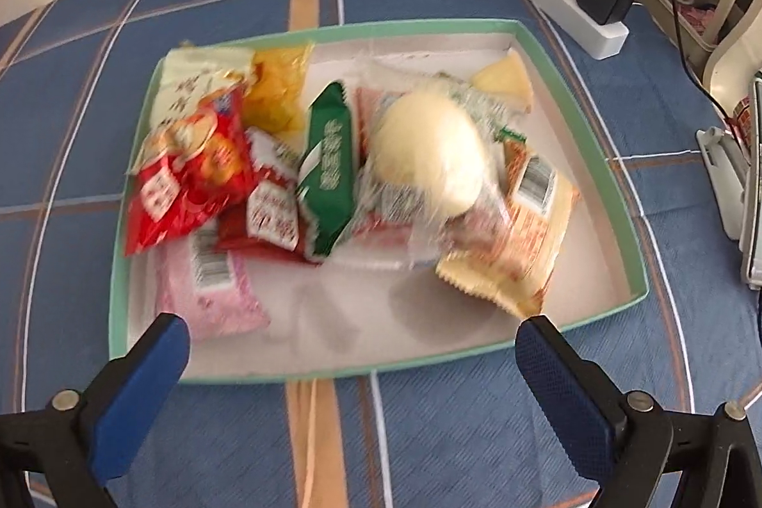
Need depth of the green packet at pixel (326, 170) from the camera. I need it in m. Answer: Maybe 0.195 metres.
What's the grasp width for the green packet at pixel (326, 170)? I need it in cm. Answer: I'd estimate 2.8 centimetres.
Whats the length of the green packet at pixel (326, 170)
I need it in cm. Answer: Approximately 9.4 centimetres.
